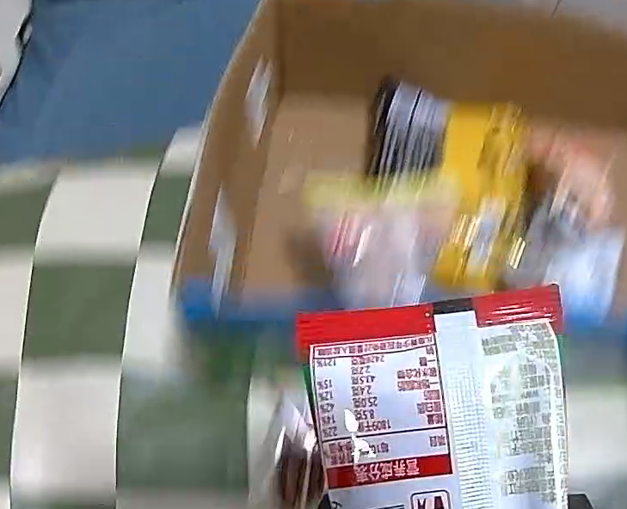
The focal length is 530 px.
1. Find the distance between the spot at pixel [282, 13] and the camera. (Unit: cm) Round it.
38
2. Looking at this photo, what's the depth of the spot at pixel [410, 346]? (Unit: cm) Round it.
10
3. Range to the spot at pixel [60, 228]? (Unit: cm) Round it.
36
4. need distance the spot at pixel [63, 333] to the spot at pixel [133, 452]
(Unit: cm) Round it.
10
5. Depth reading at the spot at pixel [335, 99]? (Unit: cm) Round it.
44
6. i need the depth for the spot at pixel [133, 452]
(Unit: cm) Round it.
28
